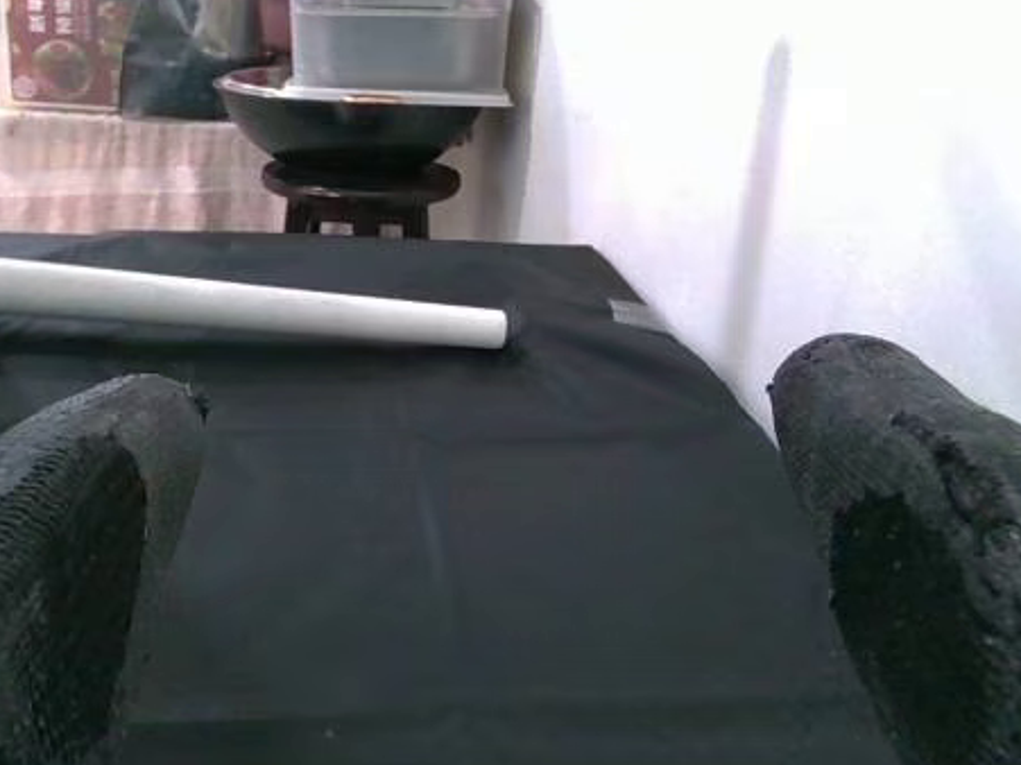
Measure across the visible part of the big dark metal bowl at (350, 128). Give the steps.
True size ≈ 28.5 cm
Edge pixels: (225, 104), (447, 148)
Size in pixels = sqrt((447 - 225)^2 + (148 - 104)^2) = 226 px
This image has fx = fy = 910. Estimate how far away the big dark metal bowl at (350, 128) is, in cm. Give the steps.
Distance = focal length * true size / size in pixels = 910 * 28.5 / 226 = 114.8 cm
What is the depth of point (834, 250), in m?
0.45
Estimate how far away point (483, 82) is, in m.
1.06
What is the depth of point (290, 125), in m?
1.09
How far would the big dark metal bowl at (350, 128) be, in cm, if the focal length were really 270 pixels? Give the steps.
Distance = focal length * true size / size in pixels = 270 * 28.5 / 226 = 34.0 cm
